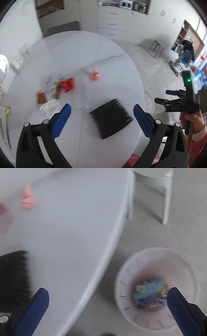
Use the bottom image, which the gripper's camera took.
depth from camera for the point at 55,240
A rough figure will do. Say it as you would aloud. Twenty-four centimetres
Check which of the point at 26,193 and the white stool at 154,168 is farther from the camera. The white stool at 154,168
Could you estimate how far the pale pink trash bin at 157,289 is from the camera? A rough figure will do. Say it as you would aloud. Fifty-six centimetres
Compared with the point at 81,268, is the point at 62,221 closer to the camera? No
